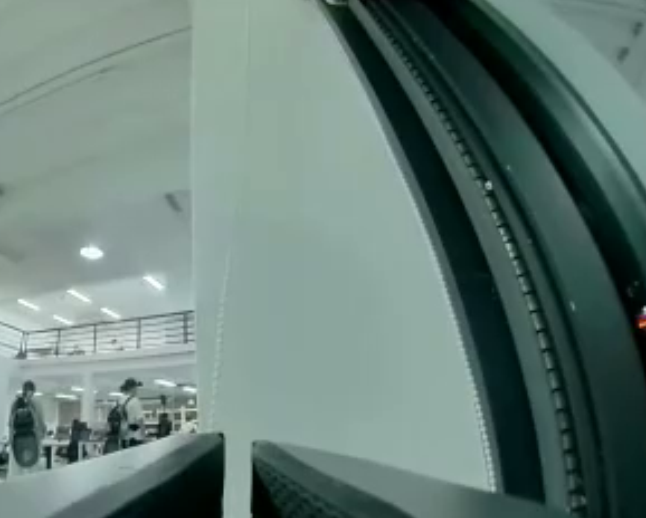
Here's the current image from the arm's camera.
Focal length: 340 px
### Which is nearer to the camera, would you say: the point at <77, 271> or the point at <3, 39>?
The point at <3, 39>.

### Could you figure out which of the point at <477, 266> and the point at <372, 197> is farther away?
The point at <372, 197>.

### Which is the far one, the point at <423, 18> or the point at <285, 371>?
The point at <423, 18>.

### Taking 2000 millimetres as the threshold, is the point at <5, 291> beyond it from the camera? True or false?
True.

